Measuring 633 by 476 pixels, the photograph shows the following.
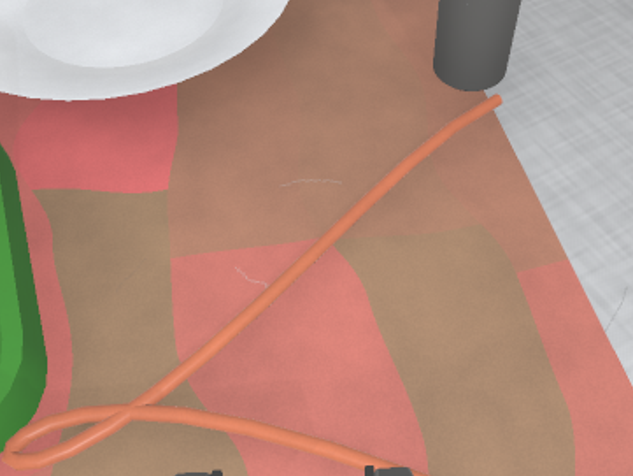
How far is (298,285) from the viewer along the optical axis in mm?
224

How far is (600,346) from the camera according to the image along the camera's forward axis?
200 millimetres

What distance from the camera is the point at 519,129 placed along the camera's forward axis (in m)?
0.26

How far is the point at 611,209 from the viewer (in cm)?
23.5

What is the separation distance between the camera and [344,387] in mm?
199

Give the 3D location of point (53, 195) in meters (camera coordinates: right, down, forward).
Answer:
(-0.100, -0.015, 0.257)

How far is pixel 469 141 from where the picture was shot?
0.26 m

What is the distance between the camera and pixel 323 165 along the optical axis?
25.7cm

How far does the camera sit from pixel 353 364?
0.20 metres

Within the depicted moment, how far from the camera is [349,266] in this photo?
227mm
